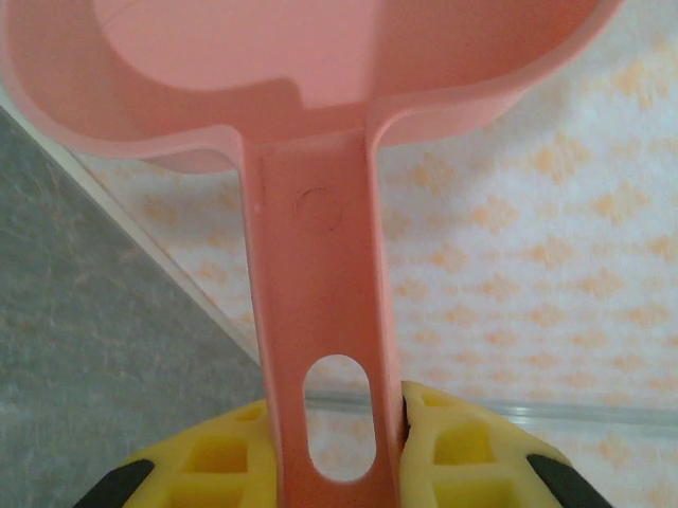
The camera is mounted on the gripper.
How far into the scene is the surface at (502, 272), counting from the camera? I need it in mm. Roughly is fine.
The z-distance from the camera to the surface at (502, 272) is 551 millimetres.
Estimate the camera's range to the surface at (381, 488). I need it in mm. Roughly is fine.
In camera coordinates, the surface at (381, 488) has a depth of 79 millimetres.
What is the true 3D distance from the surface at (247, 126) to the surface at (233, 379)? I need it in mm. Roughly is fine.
The Euclidean distance from the surface at (247, 126) to the surface at (233, 379) measures 722 millimetres.
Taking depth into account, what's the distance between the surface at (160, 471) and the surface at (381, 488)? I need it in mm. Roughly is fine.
The surface at (160, 471) and the surface at (381, 488) sit about 41 millimetres from each other.
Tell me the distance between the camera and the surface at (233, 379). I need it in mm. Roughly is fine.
As far as I can tell, the surface at (233, 379) is 769 millimetres from the camera.
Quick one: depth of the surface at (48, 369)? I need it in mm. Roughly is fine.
The camera is separated from the surface at (48, 369) by 455 millimetres.
